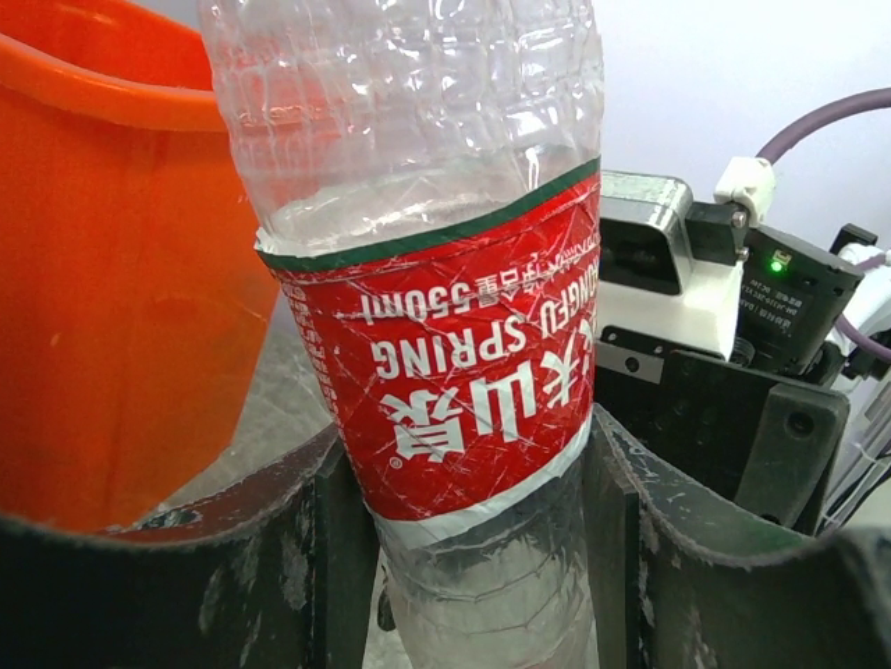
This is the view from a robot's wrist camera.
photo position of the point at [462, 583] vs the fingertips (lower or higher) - lower
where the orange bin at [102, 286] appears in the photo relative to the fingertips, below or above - above
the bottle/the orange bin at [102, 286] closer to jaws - the bottle
